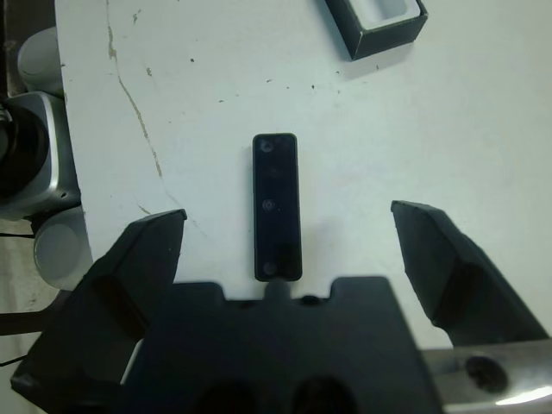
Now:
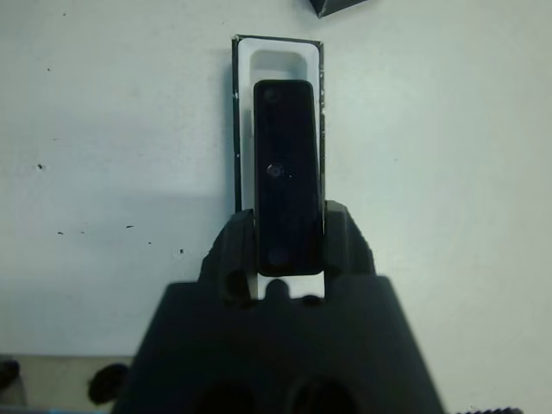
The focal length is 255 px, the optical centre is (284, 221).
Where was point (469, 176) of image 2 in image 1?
out of view
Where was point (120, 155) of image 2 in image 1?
[242, 35]
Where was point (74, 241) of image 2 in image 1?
[229, 106]
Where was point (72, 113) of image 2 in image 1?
[199, 20]
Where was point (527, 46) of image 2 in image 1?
out of view
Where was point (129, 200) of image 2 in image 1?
[260, 63]
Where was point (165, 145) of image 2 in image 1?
[271, 17]
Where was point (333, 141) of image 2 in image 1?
out of view
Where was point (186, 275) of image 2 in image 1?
[323, 105]
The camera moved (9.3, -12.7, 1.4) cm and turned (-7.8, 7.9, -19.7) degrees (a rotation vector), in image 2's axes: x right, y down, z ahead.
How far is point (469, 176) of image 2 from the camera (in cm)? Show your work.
Match in image 1: out of view, so can't triangulate
Depth ≈ 17.8 cm
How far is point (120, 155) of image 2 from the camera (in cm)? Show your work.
Match in image 1: (242, 35)
Lens distortion: small
With the camera's turn undone = (242, 35) rotated by (7.8, -7.9, 19.7) degrees = (280, -38)
Shift in y = -38 − 155 = -193 px
Pixels from centre = -38 − 221 = -259 px
Depth = (focal length × move down − pixels from centre × move ahead) / shift = (255 × (-12.7) − (-259) × 1.4) / (-193) = (-3238.5 − (-362.6)) / (-193) = -2875.9 / (-193) = 14.9 cm
